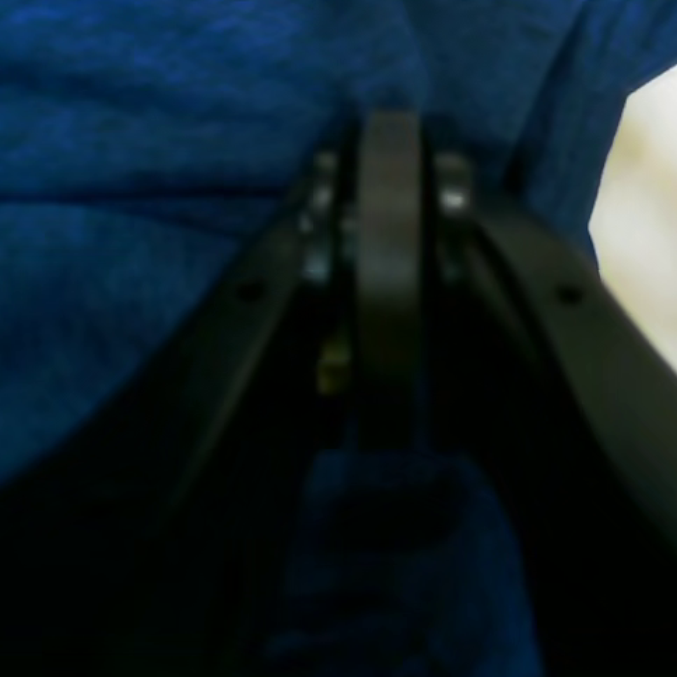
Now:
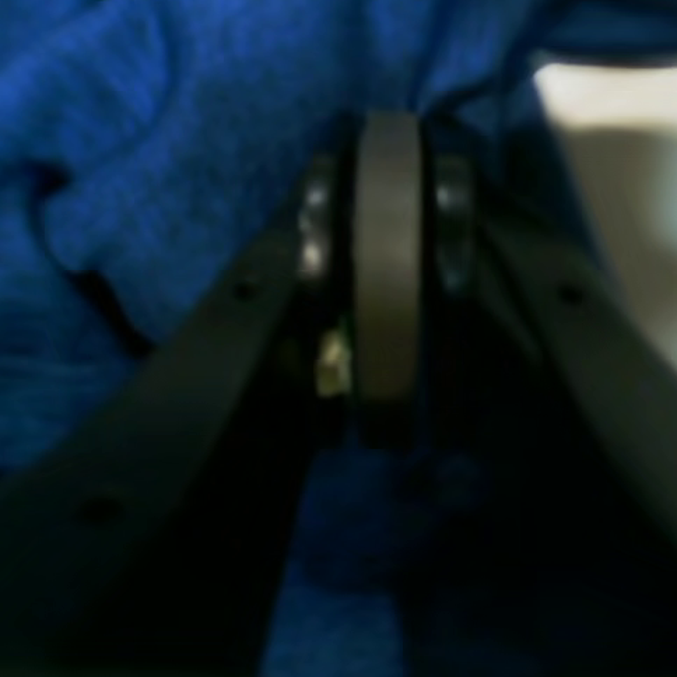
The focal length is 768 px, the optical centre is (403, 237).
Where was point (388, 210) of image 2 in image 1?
moved
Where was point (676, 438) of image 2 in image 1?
on the gripper
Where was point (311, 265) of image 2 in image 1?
on the gripper
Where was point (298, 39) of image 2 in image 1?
moved
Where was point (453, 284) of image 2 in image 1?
on the gripper
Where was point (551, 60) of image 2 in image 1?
moved
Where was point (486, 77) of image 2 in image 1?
moved
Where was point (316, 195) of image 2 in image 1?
on the gripper
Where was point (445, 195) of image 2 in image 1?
on the gripper
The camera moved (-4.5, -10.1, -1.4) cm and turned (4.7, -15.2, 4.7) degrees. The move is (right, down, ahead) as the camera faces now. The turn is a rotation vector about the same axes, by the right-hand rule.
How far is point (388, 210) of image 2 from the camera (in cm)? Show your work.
Same point in image 1: it moved, so can't triangulate
Depth ≈ 9.6 cm
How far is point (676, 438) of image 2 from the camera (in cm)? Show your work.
Same point in image 1: it moves with the camera, so can't triangulate
Depth ≈ 6.5 cm
